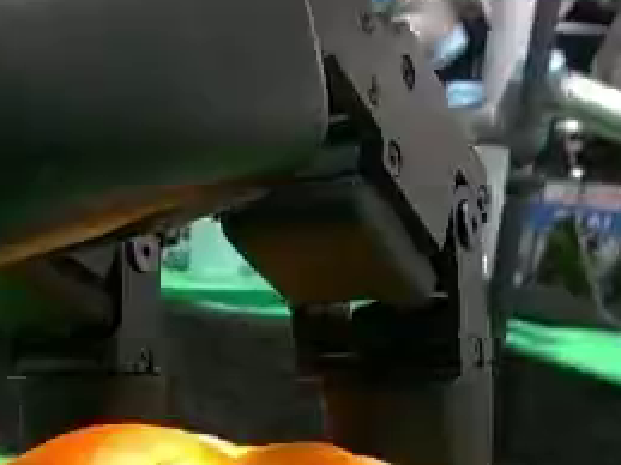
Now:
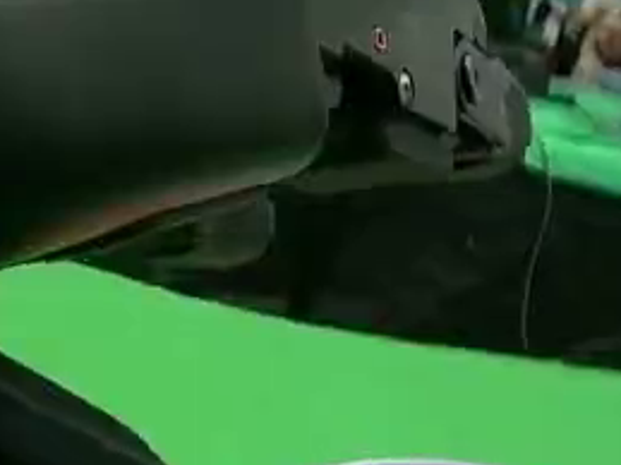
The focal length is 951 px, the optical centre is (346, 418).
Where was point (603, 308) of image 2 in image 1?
out of view
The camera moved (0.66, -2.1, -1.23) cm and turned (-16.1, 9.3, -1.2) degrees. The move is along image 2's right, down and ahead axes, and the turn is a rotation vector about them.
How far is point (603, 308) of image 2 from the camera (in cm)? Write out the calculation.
In image 1: out of view, so can't triangulate
Depth ≈ 102.0 cm
